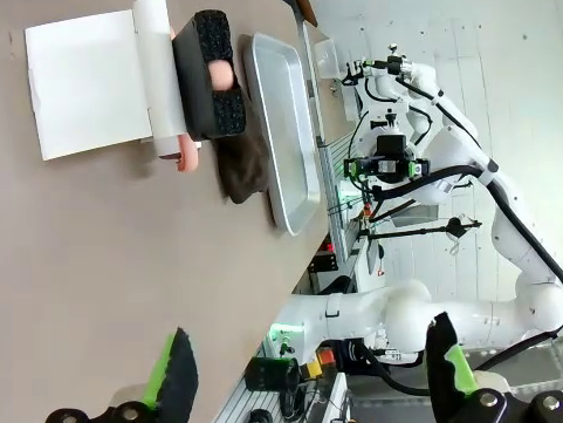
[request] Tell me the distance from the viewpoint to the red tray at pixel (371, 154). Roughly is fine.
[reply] No red tray in view
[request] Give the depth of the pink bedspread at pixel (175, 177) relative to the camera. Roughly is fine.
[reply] Not in this picture
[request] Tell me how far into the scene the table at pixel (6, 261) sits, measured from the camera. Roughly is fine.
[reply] ~240 mm
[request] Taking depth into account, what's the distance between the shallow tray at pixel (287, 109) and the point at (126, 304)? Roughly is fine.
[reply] ~623 mm
